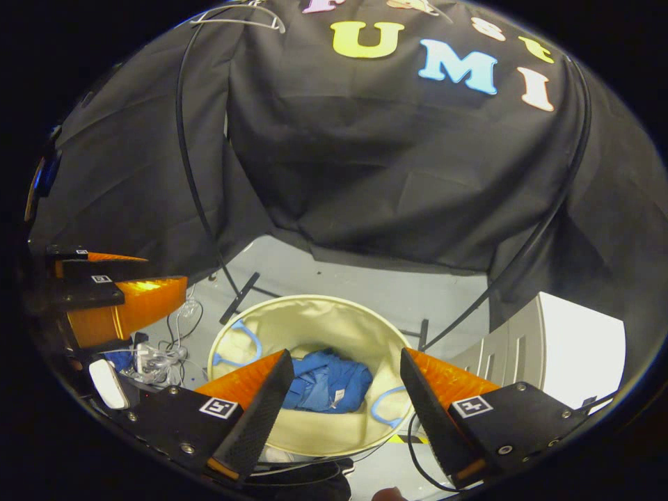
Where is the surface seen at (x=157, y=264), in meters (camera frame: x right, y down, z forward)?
(-0.741, 0.057, 0.716)

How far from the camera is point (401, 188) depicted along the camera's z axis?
33.77 inches

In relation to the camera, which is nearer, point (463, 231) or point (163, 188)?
point (163, 188)

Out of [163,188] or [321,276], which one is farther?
[321,276]

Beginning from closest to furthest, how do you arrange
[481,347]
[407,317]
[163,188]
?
[481,347]
[163,188]
[407,317]

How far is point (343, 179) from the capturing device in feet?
2.87

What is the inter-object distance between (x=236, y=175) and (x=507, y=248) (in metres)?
1.36

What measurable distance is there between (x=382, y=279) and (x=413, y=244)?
0.25 m

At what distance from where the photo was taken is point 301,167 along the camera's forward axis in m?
0.86

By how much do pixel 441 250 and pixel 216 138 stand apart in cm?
119.6

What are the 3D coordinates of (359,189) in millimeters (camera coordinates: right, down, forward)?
(103, -288, 895)

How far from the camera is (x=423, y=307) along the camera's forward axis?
0.94 m

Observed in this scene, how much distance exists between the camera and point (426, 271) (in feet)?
3.52

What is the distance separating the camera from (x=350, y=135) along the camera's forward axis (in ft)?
2.42

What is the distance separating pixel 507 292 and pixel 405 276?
0.58m

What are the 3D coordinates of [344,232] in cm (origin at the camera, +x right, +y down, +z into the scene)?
(5.0, -9.4, 104.3)

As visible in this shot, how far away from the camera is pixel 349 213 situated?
3.238ft

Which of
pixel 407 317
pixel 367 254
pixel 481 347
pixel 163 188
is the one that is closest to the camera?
pixel 481 347

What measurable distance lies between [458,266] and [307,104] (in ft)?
3.70

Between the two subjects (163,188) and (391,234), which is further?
(391,234)

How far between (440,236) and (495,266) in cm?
38.8

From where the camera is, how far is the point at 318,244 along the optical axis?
1130 millimetres

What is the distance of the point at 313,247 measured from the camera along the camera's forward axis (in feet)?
3.74
